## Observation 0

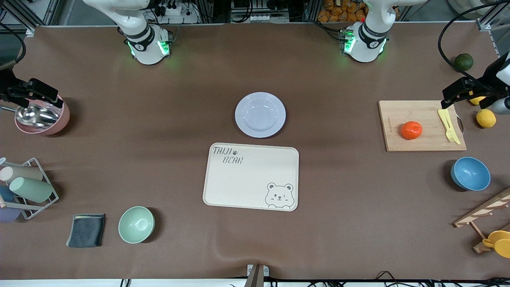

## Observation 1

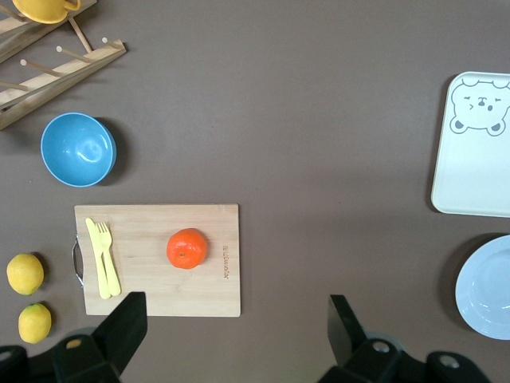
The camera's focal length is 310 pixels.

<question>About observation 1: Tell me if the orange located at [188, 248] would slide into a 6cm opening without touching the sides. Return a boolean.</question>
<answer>false</answer>
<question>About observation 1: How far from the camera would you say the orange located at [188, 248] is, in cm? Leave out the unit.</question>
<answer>56.7</answer>
